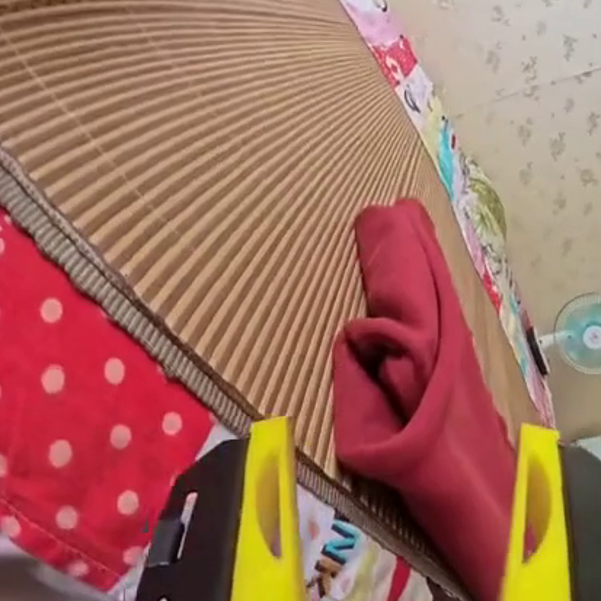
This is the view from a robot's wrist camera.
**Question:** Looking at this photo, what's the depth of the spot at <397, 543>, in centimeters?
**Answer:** 26 centimeters

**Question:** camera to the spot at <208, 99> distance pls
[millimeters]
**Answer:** 310 millimeters

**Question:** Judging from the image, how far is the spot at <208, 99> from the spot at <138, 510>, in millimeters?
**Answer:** 284 millimeters

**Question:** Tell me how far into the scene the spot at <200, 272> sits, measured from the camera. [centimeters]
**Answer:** 23 centimeters

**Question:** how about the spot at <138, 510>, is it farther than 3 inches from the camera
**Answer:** yes

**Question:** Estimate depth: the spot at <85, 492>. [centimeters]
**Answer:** 14 centimeters

